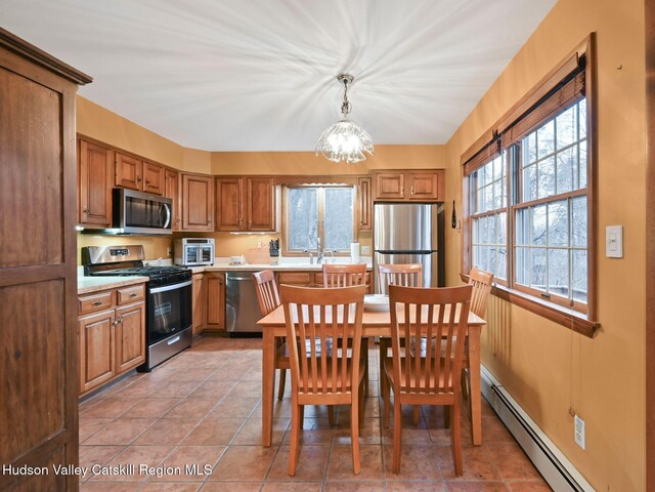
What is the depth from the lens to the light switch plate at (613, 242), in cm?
128.8
